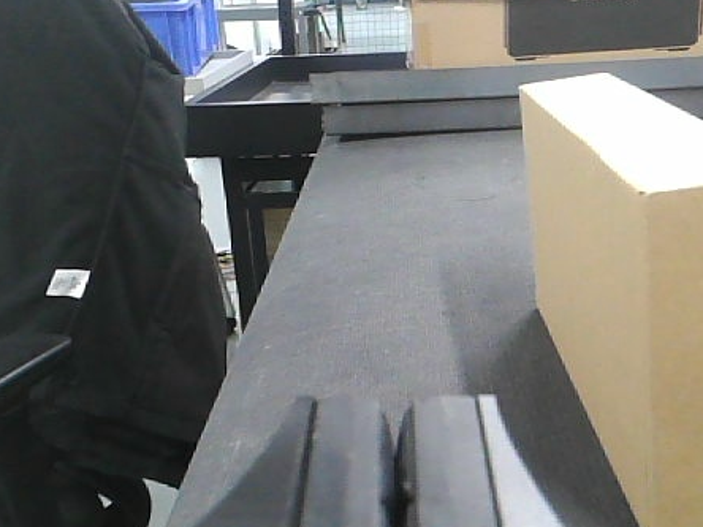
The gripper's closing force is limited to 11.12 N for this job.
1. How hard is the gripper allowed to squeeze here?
Up to 11.12 N
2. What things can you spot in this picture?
I can see gripper fingers, a long grey surface, cardboard boxes, black fabric with a small white label, and a blue plastic crate.
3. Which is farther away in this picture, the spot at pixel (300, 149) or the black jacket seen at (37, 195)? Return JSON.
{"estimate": "spot at pixel (300, 149)"}
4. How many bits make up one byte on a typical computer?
Eight bits
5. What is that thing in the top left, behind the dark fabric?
It is a blue plastic crate.
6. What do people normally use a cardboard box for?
Packing, storing or shipping things
